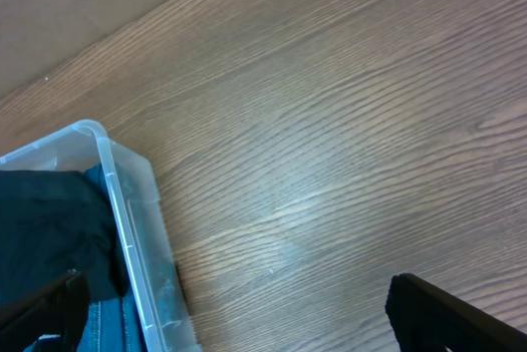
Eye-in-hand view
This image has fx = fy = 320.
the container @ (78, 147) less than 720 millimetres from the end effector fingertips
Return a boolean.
True

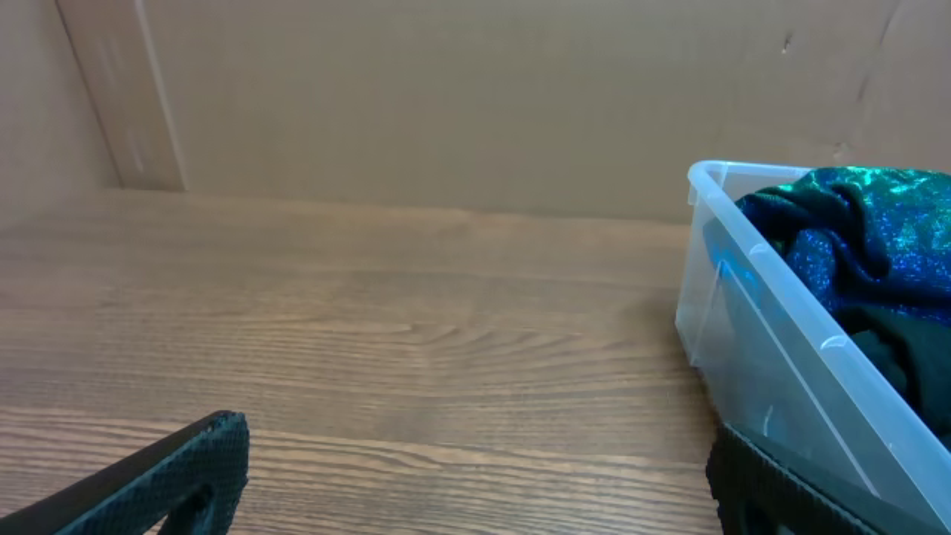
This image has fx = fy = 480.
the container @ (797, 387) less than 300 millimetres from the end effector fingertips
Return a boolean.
True

